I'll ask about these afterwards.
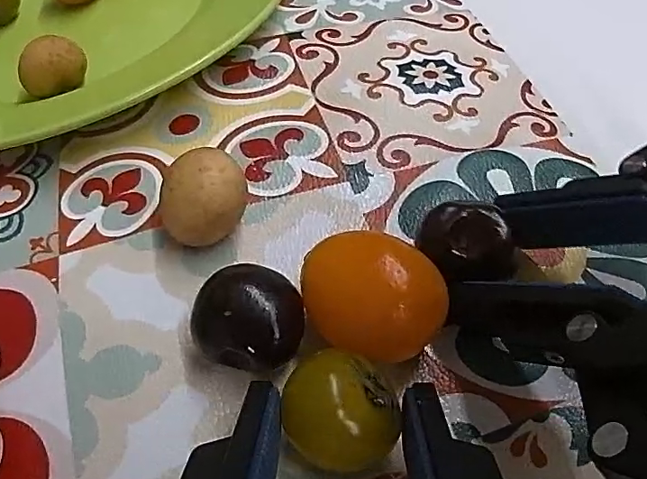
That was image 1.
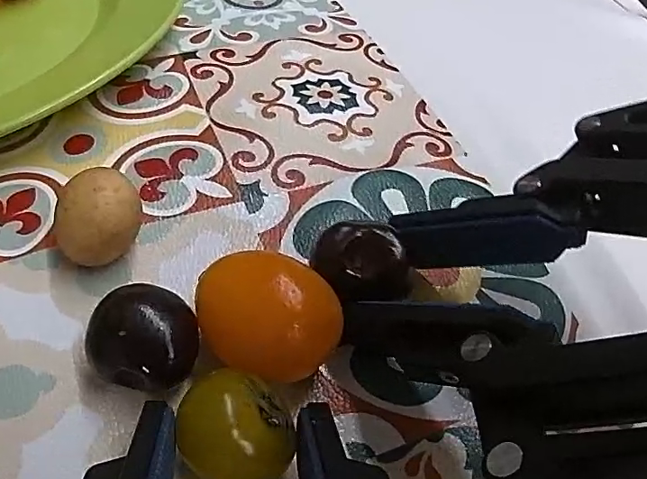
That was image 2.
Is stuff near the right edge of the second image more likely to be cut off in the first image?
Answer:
yes
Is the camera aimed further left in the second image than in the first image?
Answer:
no
